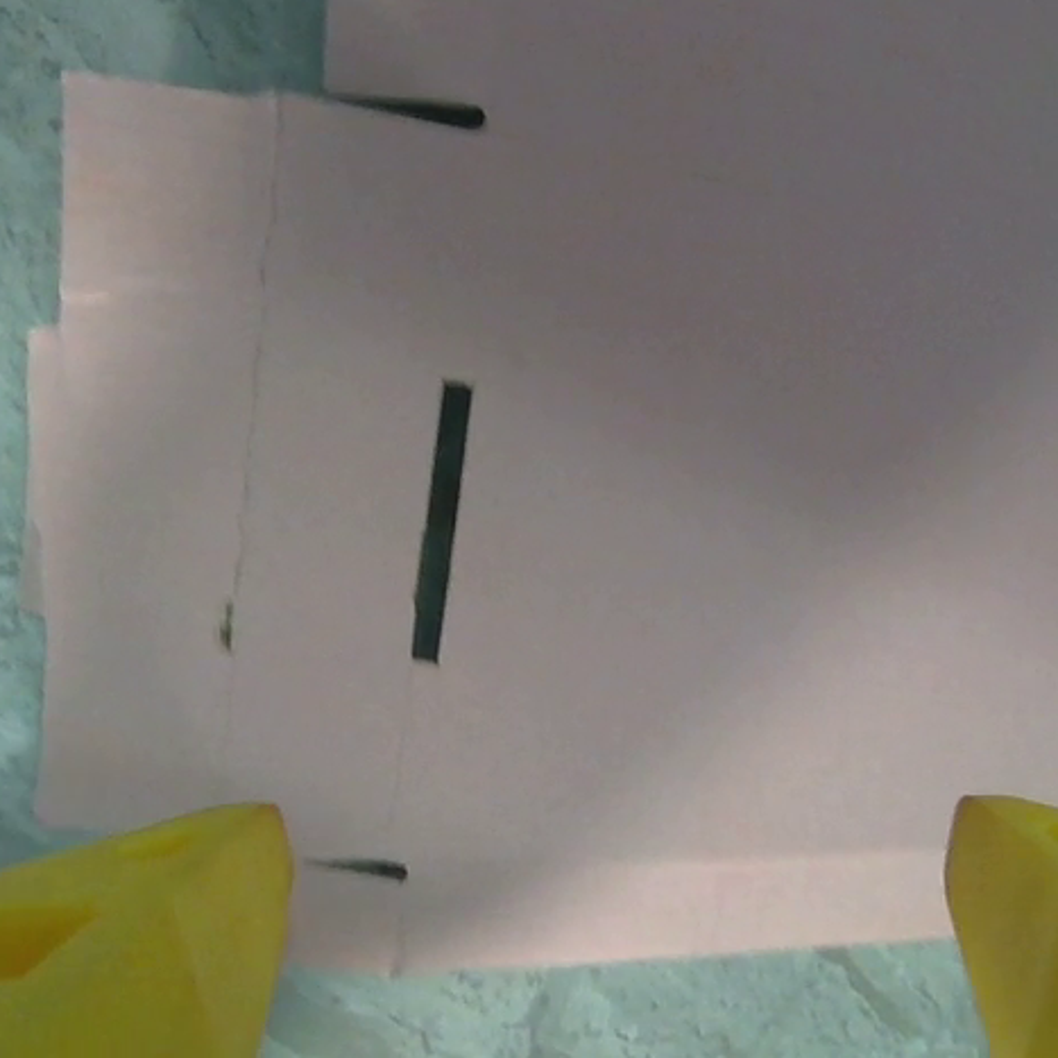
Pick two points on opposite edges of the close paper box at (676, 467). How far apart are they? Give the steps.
True span: about 16.4 cm
Endpoints: (608, 959), (716, 180)
Apparent span = sqrt((716 - 608)^2 + (959 - 180)^2) = 786 px
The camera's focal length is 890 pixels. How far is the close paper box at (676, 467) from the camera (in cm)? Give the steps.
Depth = focal length * true span / apparent span = 890 * 16.4 / 786 = 18.6 cm
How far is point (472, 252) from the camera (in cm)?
16.5
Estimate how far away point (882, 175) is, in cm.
17.9
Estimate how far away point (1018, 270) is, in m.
0.186
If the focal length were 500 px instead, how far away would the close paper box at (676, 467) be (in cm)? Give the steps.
Depth = focal length * true span / apparent span = 500 * 16.4 / 786 = 10.4 cm
